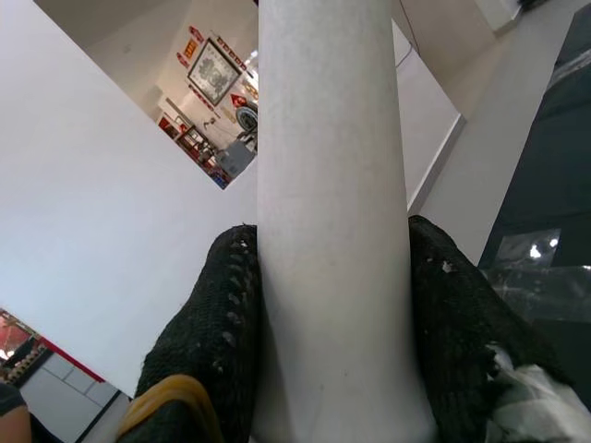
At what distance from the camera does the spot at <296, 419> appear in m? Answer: 0.069 meters
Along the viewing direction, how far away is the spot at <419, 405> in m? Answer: 0.072 meters
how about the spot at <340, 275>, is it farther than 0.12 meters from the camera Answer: No
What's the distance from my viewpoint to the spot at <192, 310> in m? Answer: 0.065 meters
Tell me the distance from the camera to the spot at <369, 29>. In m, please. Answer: 0.078 meters
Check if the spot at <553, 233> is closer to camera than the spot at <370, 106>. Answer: No
